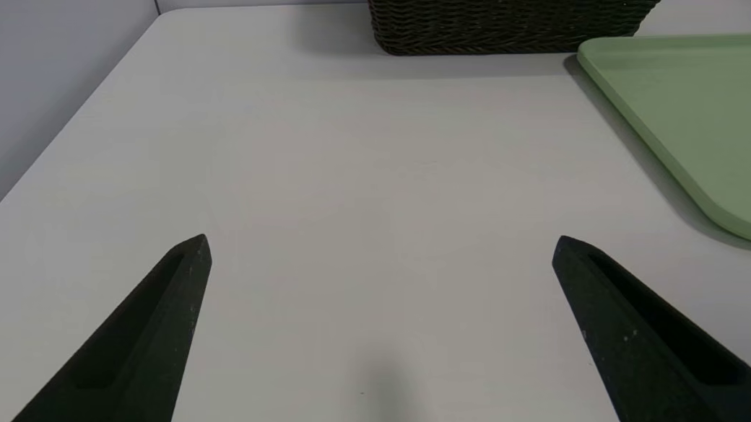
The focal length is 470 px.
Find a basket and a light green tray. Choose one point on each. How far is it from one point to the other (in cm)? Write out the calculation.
Basket: pixel (422, 27), depth ~ 40.9 cm
Light green tray: pixel (705, 91), depth ~ 36.2 cm
Gap in the image plane ~ 22.8 cm
Depth gap = 40.9 - 36.2 = 4.7 cm
Total distance = sqrt(gap in the image plane**2 + depth gap**2) = sqrt(22.8**2 + 4.7**2) = 23.3 cm
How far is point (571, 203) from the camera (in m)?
0.274
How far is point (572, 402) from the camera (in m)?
0.186
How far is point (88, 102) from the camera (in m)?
0.386
